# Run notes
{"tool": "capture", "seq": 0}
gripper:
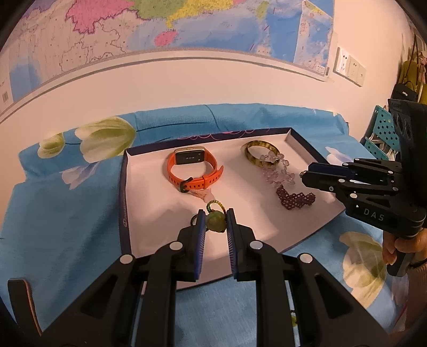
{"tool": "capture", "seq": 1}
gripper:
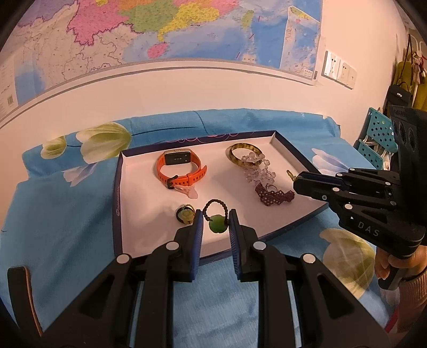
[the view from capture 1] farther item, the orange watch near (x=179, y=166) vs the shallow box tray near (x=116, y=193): The orange watch.
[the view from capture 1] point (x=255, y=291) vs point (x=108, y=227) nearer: Point (x=255, y=291).
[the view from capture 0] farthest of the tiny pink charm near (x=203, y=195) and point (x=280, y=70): Point (x=280, y=70).
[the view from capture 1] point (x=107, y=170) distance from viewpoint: 9.1 inches.
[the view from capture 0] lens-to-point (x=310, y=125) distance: 15.2 inches.
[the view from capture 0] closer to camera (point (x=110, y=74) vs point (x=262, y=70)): Point (x=110, y=74).
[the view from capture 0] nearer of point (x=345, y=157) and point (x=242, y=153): Point (x=242, y=153).
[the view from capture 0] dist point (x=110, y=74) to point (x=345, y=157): 20.3 inches.
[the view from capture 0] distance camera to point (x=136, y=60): 7.9 inches.
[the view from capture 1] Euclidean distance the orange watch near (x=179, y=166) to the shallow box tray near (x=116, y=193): 4.2 inches.
